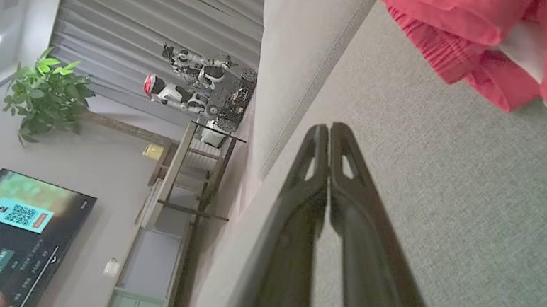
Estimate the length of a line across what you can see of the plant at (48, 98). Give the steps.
True span ≈ 65.0 cm
Edges: (31, 66), (65, 129)
Apparent span = sqrt((65 - 31)^2 + (129 - 66)^2) = 72 px
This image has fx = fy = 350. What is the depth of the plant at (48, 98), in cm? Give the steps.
Distance from the camera = focal length * true span / apparent span = 350 * 65.0 / 72 = 316.0 cm
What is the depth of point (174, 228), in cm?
271.5
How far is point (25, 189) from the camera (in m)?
2.585
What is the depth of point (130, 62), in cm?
387.8
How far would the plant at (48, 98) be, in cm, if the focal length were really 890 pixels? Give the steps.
Distance from the camera = focal length * true span / apparent span = 890 * 65.0 / 72 = 803.5 cm
